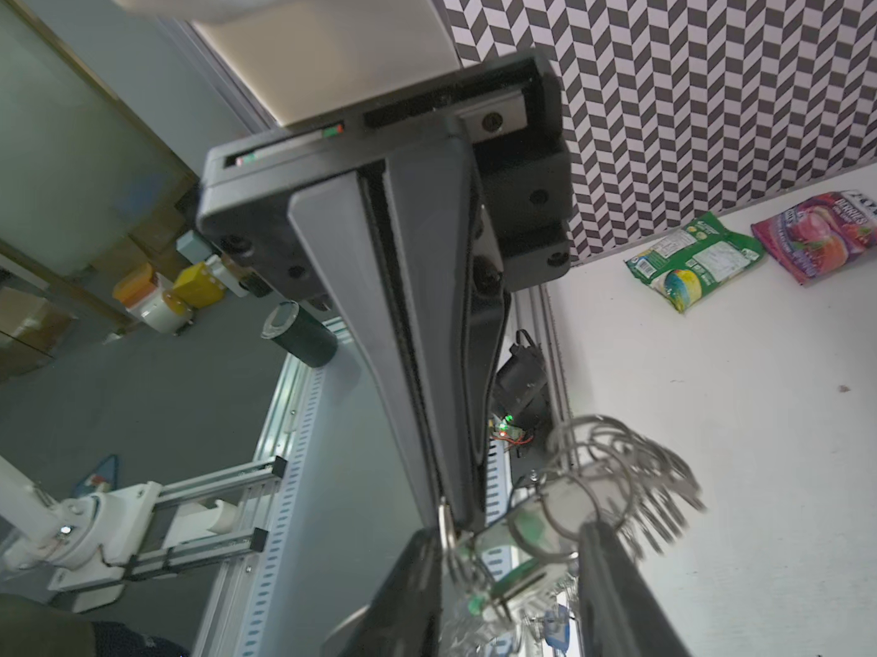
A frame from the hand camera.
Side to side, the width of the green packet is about 150 millimetres.
